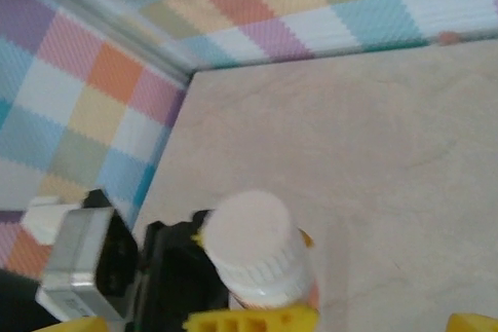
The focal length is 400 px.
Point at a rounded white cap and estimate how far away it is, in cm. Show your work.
Pixel: (254, 245)
Opposite edges: (230, 196), (284, 304)
Apparent span = √((284 − 230)² + (304 − 196)²) = 121 px
True span ≈ 5.6 cm
Depth = focal length × true span ÷ apparent span = 400 × 5.6 ÷ 121 = 18.5 cm
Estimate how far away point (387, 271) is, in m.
0.409
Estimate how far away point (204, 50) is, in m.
0.729
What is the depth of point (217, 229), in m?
0.178
